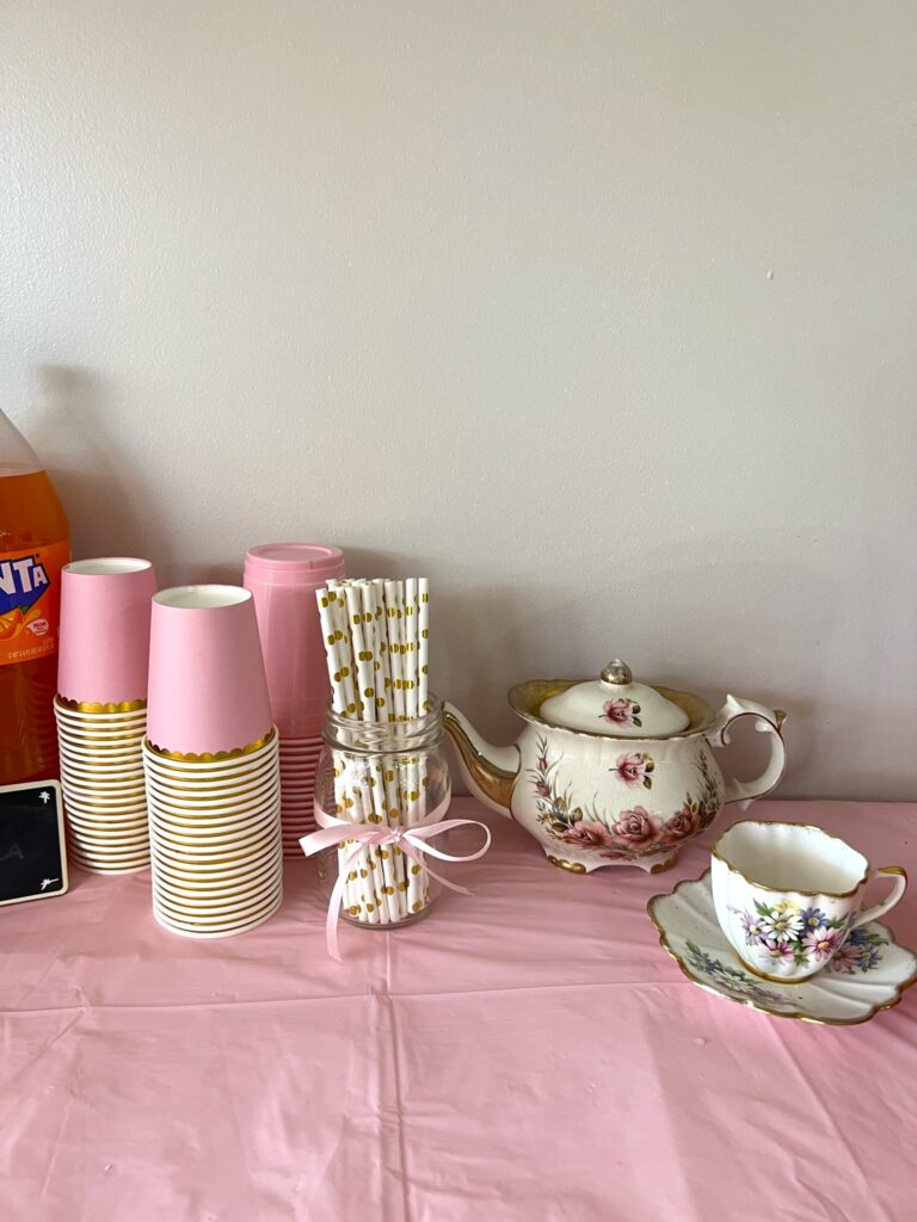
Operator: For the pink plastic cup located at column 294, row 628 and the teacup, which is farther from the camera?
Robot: the pink plastic cup
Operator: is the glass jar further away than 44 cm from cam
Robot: yes
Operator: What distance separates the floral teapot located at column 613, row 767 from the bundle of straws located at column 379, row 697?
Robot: about 15.1 cm
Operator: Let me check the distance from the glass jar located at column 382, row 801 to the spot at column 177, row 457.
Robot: about 27.6 cm
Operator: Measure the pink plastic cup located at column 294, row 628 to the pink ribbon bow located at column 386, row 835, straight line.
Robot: about 15.6 cm
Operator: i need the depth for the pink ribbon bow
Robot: about 74.3 cm
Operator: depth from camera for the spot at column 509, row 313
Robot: about 83.1 cm
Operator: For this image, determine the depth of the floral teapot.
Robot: about 78.1 cm
